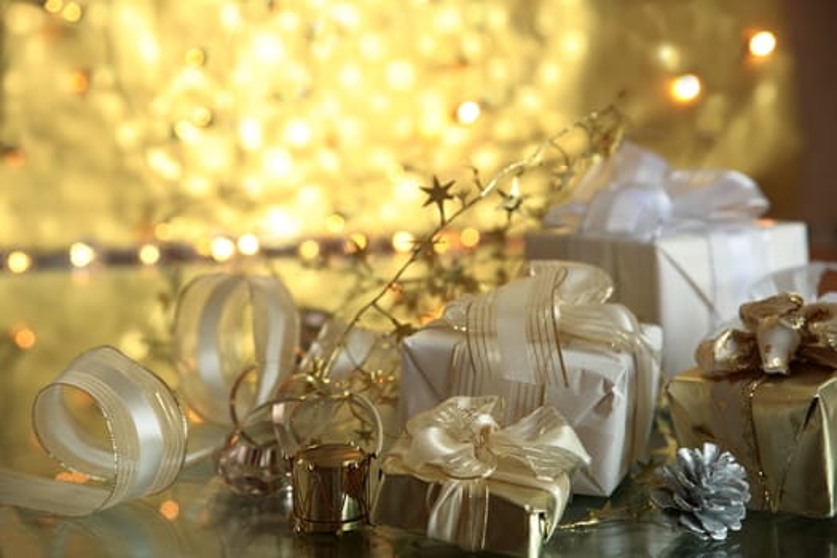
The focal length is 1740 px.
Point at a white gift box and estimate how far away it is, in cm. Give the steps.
Position in the image: (681, 275)
Edges: (531, 259), (805, 262)
Size in the image = sqrt((805 - 531)^2 + (262 - 259)^2) = 274 px
Actual size: about 12.7 cm
Depth = focal length * actual size / size in the image = 1740 * 12.7 / 274 = 80.6 cm
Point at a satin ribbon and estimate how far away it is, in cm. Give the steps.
Position in the image: (656, 196)
Edges: (547, 214), (762, 195)
Size in the image = sqrt((762 - 547)^2 + (214 - 195)^2) = 216 px
Actual size: about 10.6 cm
Depth = focal length * actual size / size in the image = 1740 * 10.6 / 216 = 85.4 cm
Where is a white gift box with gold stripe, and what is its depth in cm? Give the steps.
Position in the image: (547, 362)
Edges: (420, 330), (656, 394)
Size in the image = sqrt((656 - 420)^2 + (394 - 330)^2) = 245 px
Actual size: about 10.0 cm
Depth = focal length * actual size / size in the image = 1740 * 10.0 / 245 = 71.0 cm
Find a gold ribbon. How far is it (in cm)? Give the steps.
Position in the image: (483, 461)
Edges: (385, 471), (582, 447)
Size in the image = sqrt((582 - 385)^2 + (471 - 447)^2) = 198 px
Actual size: about 7.4 cm
Depth = focal length * actual size / size in the image = 1740 * 7.4 / 198 = 65.0 cm
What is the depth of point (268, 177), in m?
1.027
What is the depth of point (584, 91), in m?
1.058
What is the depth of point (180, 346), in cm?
82.3
